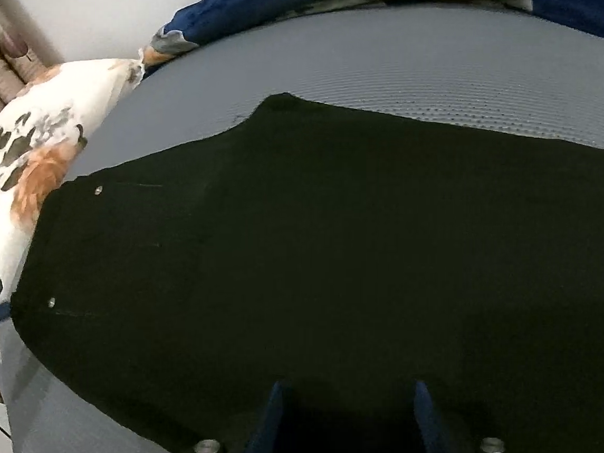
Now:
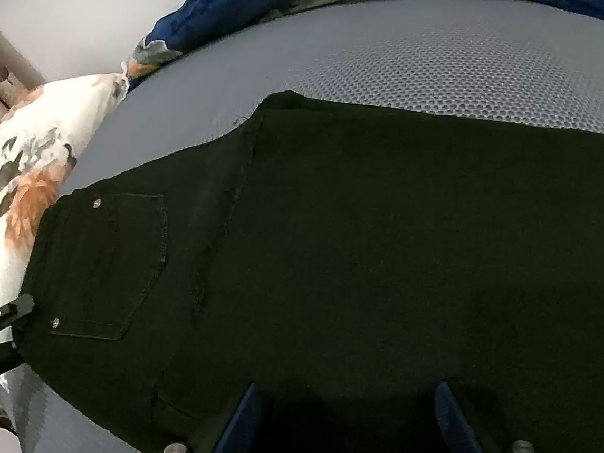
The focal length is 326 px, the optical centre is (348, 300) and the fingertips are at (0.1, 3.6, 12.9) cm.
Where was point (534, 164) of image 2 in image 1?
[517, 171]
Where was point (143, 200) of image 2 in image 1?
[143, 189]
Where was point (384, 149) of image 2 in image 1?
[374, 150]
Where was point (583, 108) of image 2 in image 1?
[576, 122]
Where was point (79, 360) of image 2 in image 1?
[74, 342]
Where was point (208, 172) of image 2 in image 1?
[206, 166]
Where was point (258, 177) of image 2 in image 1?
[254, 174]
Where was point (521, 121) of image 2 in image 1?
[513, 131]
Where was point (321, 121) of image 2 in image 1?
[318, 121]
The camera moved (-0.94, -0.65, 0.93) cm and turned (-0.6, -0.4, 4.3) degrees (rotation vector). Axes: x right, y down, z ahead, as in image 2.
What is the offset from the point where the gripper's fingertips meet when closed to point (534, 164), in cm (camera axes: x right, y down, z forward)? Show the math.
Match in image 1: (517, 171)
Lens distortion: too large to triangulate
Depth by eye ≈ 14.2 cm
Right of the camera ≈ 9.9 cm
Down from the camera ≈ -7.3 cm
Offset = (right, down, depth) − fingertips = (9.9, -7.3, 14.2) − (0.1, 3.6, 12.9) = (9.8, -10.9, 1.3) cm
Between the fingers? no
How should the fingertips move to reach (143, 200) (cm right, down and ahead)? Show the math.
Match in image 1: (143, 189)
Lens distortion: too large to triangulate
Depth by eye ≈ 21.7 cm
Right of the camera ≈ -16.6 cm
Down from the camera ≈ -8.1 cm
Offset = (right, down, depth) − fingertips = (-16.6, -8.1, 21.7) − (0.1, 3.6, 12.9) = (-16.7, -11.7, 8.8) cm
Between the fingers? no
